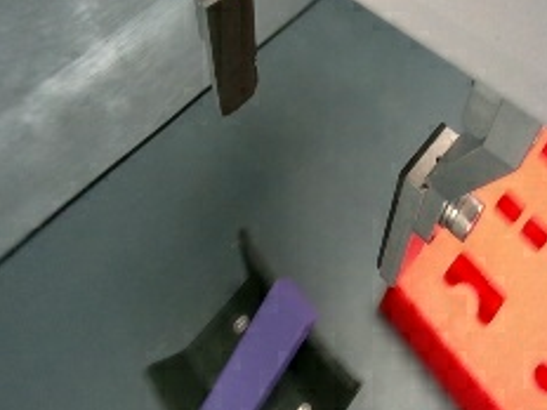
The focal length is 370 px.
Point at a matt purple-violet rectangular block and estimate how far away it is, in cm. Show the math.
Pixel: (286, 319)
Endpoints: (234, 352), (276, 378)
Apparent size = sqrt((276 - 234)^2 + (378 - 352)^2) = 49 px
Actual size ≈ 3.5 cm
Depth = focal length * actual size / apparent size = 370 * 3.5 / 49 = 26.4 cm
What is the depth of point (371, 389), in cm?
30.7
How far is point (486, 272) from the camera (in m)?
0.289
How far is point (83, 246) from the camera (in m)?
0.354
